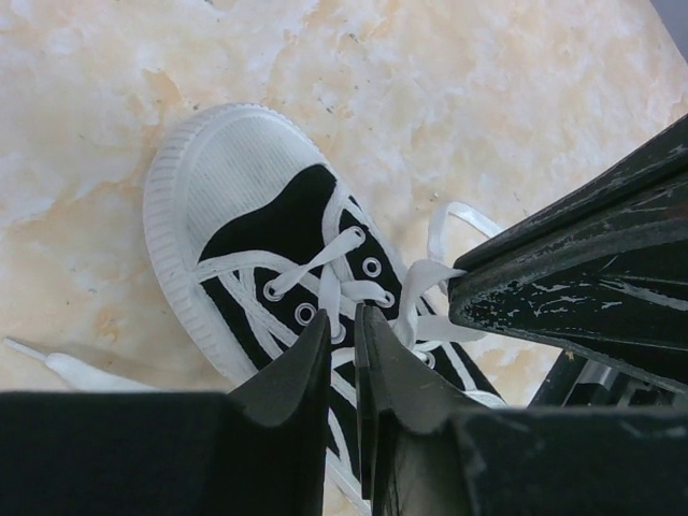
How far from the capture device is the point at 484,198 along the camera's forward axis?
0.305 metres

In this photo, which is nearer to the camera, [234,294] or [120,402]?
[120,402]

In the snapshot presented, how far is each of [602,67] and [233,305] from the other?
1.221 feet

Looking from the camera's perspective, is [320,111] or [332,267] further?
[320,111]

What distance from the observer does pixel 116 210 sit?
0.208 m

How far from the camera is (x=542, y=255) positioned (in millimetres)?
101

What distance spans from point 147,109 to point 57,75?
0.039m

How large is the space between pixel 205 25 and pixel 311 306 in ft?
0.525

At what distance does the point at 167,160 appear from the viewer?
0.188m

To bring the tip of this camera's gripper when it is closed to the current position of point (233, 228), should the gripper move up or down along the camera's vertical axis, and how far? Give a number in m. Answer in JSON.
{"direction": "up", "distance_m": 0.031}

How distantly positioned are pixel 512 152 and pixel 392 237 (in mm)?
120

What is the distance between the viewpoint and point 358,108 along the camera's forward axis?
272mm

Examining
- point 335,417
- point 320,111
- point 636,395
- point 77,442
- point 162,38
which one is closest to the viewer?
point 77,442

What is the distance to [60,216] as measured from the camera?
199 millimetres

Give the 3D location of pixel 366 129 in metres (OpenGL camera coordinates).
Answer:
(0.013, 0.075, -0.272)

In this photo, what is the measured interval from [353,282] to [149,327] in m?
0.094

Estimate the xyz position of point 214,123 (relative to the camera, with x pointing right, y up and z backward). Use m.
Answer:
(-0.053, 0.055, -0.191)

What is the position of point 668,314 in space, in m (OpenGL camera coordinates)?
(0.071, -0.012, -0.100)

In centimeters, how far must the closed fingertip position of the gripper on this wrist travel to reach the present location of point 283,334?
4.4

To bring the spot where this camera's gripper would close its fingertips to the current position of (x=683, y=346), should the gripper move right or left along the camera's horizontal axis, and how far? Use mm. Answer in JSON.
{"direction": "right", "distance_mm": 77}

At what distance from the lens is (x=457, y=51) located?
31.3cm

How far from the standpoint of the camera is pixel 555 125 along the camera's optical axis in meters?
0.346

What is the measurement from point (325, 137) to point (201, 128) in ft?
0.283

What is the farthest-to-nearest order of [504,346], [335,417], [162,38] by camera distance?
[504,346] > [162,38] > [335,417]

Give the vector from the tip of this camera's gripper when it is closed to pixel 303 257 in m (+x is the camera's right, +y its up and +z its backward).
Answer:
(-0.018, 0.020, -0.044)

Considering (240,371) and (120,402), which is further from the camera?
(240,371)

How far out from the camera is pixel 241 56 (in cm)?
24.4
